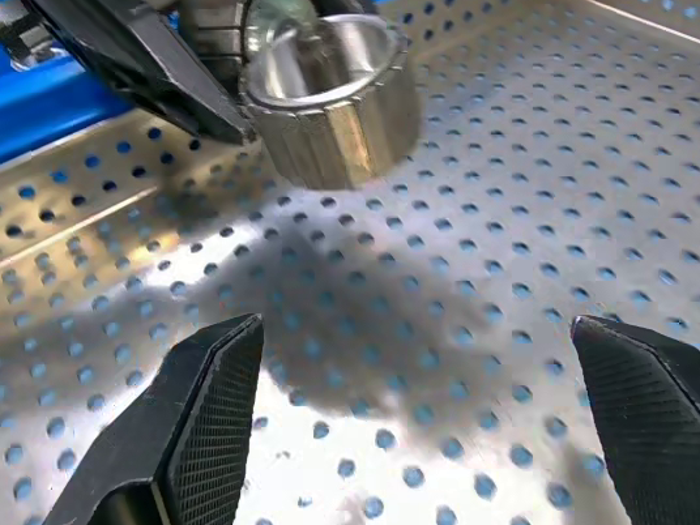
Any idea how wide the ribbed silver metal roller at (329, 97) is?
Around 3.3 cm

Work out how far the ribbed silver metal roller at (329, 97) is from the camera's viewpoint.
Around 9.6 cm

